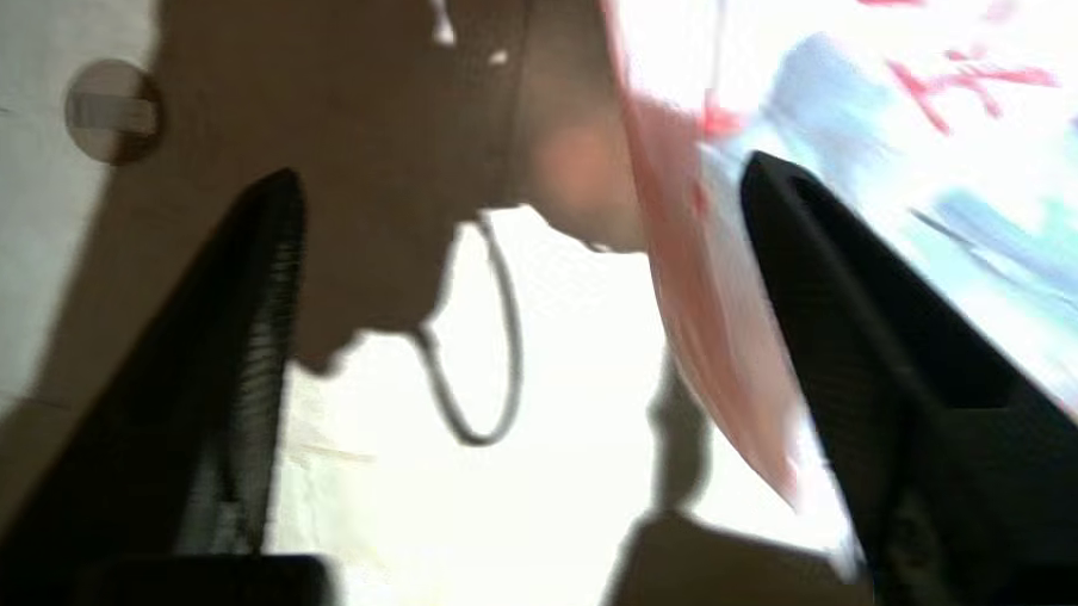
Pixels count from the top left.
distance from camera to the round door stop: 18 inches
